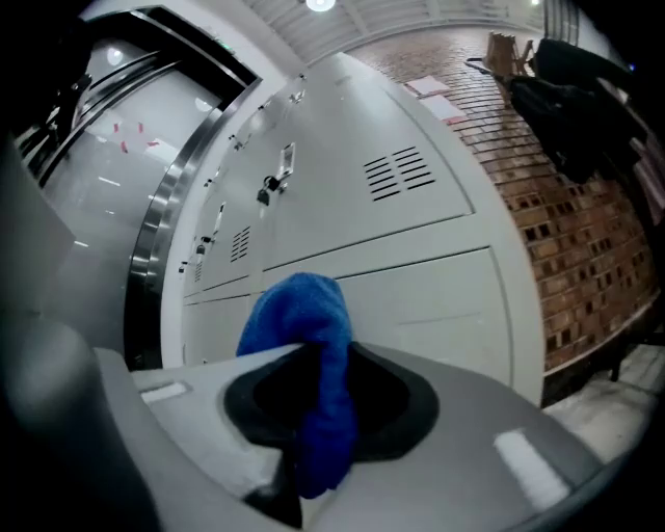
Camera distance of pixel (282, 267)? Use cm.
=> 20.0 cm
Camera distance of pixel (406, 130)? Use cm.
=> 15.2 cm
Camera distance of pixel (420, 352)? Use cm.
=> 10.2 cm
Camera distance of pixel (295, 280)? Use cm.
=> 10.8 cm
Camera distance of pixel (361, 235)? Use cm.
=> 15.2 cm
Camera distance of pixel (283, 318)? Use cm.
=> 10.0 cm
